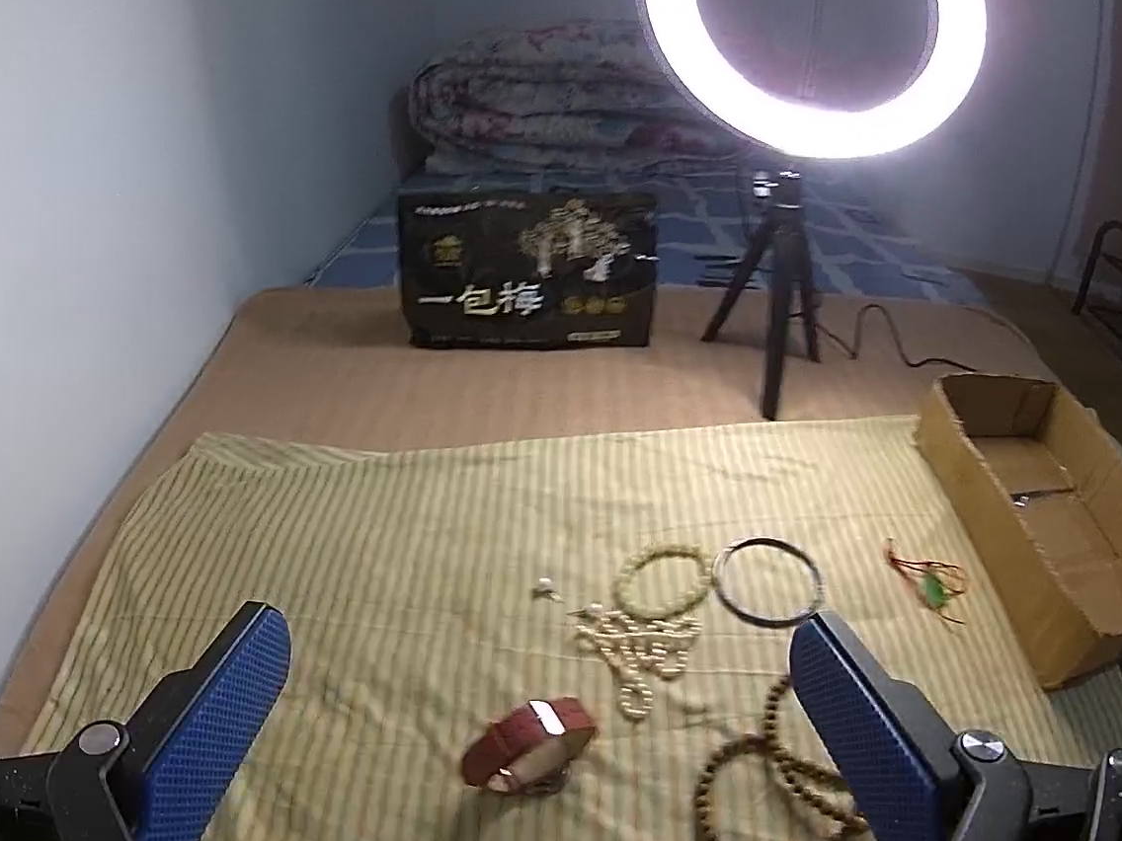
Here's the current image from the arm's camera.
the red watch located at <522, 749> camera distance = 23 cm.
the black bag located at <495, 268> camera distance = 54 cm.
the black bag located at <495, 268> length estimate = 23 cm.
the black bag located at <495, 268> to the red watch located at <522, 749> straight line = 42 cm.
